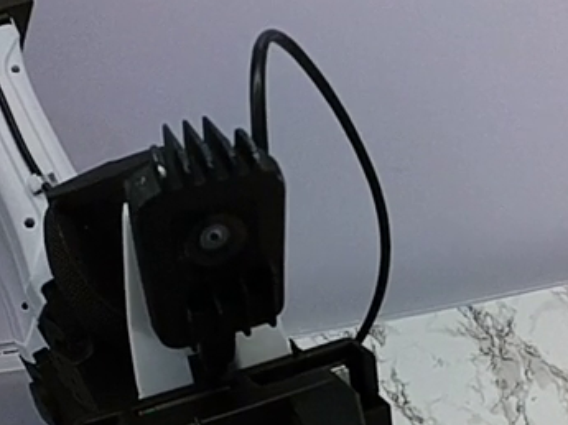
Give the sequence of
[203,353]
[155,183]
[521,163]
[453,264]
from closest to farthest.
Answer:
[155,183], [203,353], [521,163], [453,264]

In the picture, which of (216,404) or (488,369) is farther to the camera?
(488,369)

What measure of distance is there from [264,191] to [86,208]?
0.110m

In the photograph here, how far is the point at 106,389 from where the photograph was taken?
0.265 metres

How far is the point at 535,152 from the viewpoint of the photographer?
2.124 feet

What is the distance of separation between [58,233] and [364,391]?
5.10 inches

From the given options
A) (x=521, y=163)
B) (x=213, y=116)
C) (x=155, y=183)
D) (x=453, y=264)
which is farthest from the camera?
(x=453, y=264)

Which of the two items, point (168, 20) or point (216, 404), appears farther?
point (168, 20)

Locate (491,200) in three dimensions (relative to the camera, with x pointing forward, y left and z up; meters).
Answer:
(0.666, -0.254, 0.017)

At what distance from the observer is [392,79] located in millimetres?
597

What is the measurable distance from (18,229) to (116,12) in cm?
33.1

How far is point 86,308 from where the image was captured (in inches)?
8.62

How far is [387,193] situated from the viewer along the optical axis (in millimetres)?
649

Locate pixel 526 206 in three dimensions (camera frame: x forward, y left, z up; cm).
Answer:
(67.6, -30.6, 1.1)

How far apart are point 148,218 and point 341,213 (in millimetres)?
536

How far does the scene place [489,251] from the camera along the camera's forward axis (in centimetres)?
69.5

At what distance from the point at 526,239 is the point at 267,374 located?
61.3 centimetres

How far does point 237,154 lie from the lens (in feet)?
0.422

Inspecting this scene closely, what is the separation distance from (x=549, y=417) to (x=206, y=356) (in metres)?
0.420

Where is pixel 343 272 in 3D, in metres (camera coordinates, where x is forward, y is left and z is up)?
(0.679, -0.071, -0.072)

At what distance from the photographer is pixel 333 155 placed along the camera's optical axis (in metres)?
0.622

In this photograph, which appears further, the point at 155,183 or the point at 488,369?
the point at 488,369

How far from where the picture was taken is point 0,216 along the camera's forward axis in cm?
30.3
